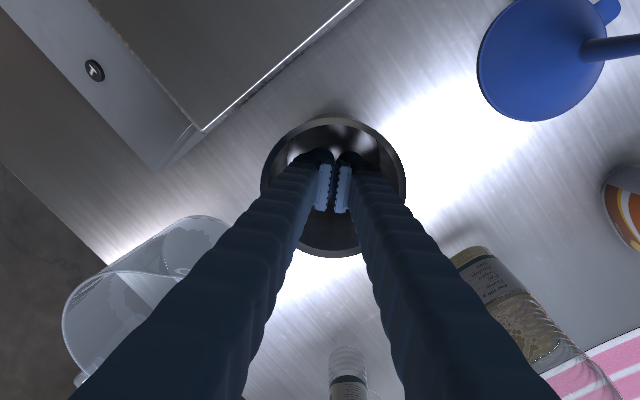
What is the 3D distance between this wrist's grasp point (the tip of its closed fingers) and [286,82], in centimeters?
11.8

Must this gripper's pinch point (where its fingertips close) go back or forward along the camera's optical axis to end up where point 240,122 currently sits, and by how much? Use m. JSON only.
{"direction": "forward", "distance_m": 0.061}

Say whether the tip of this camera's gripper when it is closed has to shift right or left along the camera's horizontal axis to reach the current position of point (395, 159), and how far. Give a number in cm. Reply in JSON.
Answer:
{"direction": "right", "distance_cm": 4.2}

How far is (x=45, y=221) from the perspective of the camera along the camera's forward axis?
1.40 meters

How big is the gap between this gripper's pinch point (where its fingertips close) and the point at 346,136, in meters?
0.08

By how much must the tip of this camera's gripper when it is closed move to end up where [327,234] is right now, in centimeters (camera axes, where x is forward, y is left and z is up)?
(0.1, 0.5, -4.8)

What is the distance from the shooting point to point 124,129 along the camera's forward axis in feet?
1.06

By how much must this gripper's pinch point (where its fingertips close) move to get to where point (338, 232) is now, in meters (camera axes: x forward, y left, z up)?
(0.005, -0.005, -0.046)

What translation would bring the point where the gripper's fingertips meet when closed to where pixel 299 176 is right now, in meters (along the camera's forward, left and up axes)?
(-0.077, 0.024, -0.003)

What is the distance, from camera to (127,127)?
31.9 cm

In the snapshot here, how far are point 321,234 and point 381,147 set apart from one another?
94 millimetres

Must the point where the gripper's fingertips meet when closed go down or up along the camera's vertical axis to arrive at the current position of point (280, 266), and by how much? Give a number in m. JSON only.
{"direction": "down", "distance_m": 0.045}

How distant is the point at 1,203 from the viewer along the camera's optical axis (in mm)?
1385

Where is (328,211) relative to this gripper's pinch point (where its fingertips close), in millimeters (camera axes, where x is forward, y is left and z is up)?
(58, 3, -30)

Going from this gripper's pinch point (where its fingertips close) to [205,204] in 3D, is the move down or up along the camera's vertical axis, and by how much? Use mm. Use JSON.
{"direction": "down", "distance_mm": 23}

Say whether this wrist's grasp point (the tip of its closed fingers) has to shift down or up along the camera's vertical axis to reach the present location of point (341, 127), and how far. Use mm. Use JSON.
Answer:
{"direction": "up", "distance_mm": 55}

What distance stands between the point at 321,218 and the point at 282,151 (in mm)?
76

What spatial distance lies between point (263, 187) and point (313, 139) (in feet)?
0.40

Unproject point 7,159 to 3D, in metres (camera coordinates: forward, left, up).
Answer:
(0.386, 0.340, 0.044)

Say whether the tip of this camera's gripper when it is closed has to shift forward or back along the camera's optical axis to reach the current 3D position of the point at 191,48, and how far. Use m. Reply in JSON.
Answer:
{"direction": "back", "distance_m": 0.056}
